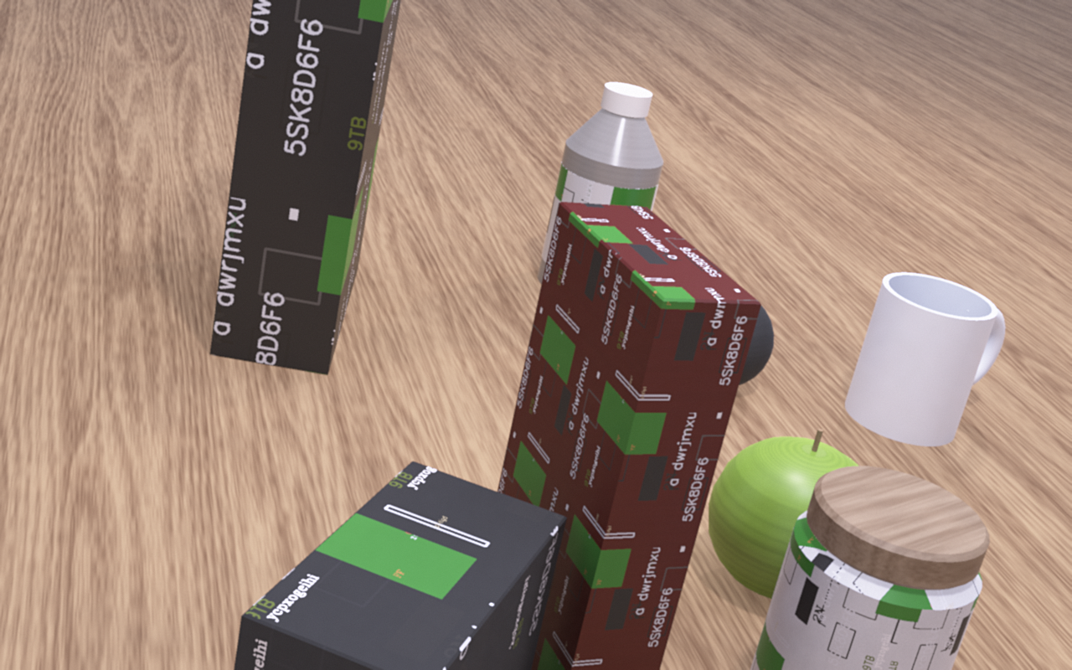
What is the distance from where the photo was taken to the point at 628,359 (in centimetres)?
49.9

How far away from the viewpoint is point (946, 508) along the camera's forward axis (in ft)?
1.796

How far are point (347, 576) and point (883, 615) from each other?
7.48 inches

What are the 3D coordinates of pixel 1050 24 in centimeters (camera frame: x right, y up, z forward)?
(91.0, 54.9, 261.2)

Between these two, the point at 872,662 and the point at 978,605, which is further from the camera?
the point at 978,605

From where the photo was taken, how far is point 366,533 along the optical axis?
49.3 centimetres

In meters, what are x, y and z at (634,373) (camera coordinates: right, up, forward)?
(0.033, -0.013, 0.496)

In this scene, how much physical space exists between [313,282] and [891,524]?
1.112 feet

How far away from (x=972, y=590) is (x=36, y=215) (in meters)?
0.604

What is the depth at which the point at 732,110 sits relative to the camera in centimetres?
151.1

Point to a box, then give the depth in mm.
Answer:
[623,425], 502 mm

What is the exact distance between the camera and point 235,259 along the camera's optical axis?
742 mm

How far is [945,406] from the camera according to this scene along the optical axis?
828mm

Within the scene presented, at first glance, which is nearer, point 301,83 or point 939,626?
point 939,626

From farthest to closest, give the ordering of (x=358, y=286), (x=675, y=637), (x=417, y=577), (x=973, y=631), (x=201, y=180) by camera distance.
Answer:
(x=201, y=180), (x=358, y=286), (x=973, y=631), (x=675, y=637), (x=417, y=577)

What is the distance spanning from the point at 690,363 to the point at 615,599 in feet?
0.309

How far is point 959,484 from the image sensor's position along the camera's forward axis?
79.9 cm

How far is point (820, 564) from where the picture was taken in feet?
1.738
